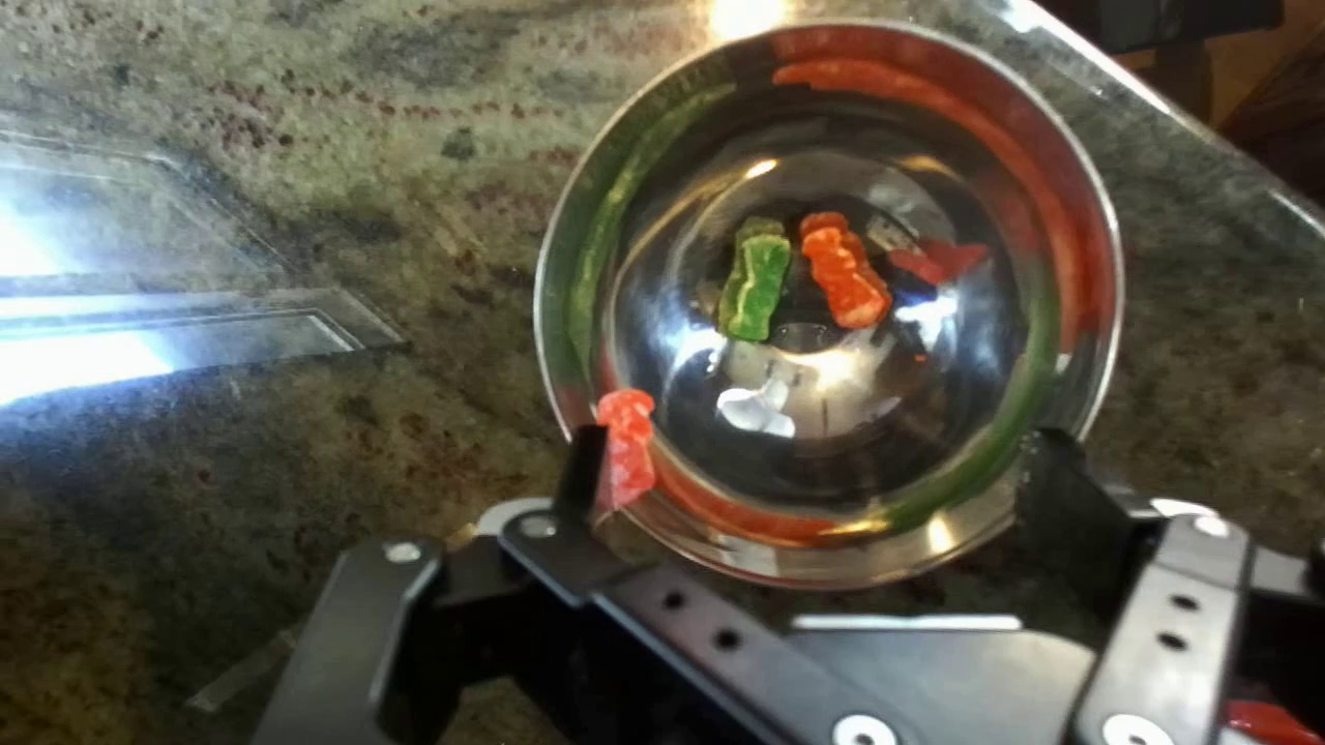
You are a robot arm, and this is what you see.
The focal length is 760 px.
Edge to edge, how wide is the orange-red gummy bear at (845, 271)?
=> 13mm.
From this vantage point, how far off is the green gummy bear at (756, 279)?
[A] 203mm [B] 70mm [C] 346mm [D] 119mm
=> [A] 203mm
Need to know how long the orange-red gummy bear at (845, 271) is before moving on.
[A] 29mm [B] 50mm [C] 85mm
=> [A] 29mm
